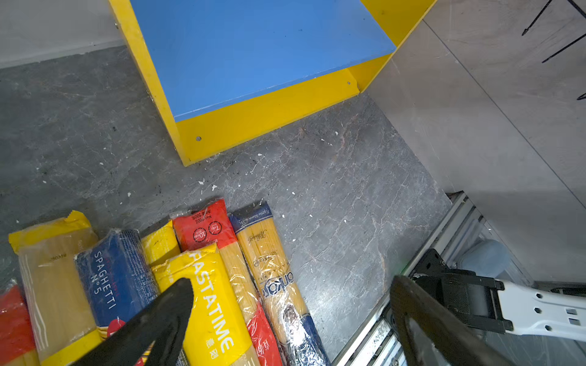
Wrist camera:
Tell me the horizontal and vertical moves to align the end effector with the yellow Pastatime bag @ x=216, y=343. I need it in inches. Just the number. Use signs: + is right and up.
[-3.8, -8.5]
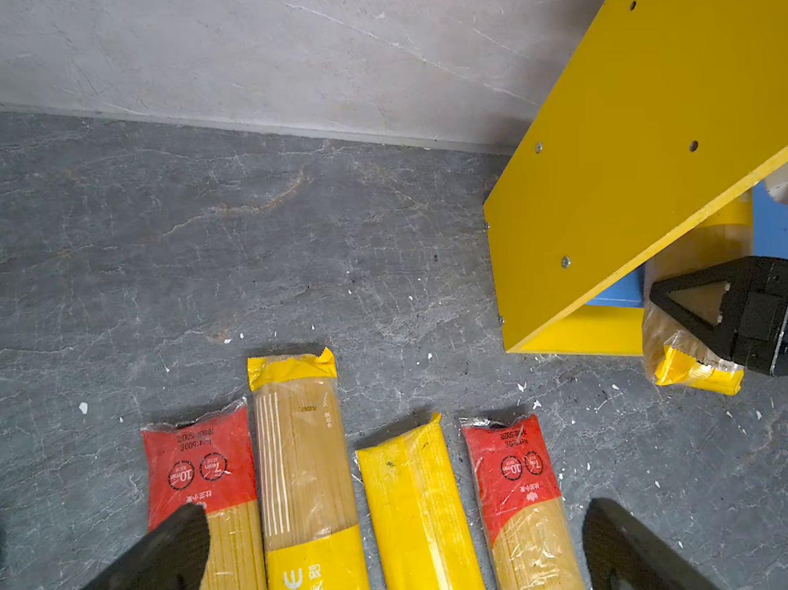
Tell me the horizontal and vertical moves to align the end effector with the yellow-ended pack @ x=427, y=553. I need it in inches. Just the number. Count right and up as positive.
[+1.1, -9.6]
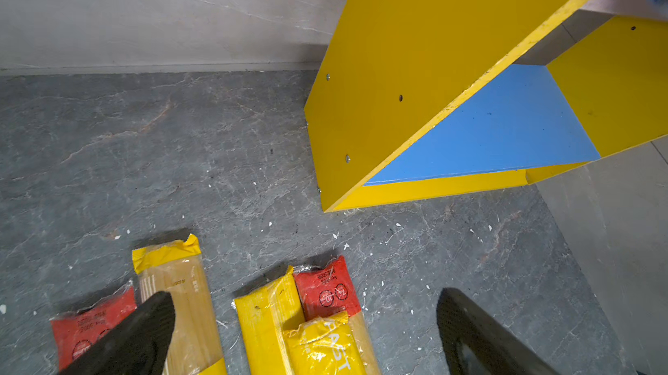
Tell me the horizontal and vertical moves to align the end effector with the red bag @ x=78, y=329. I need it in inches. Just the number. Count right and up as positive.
[-10.3, -8.9]
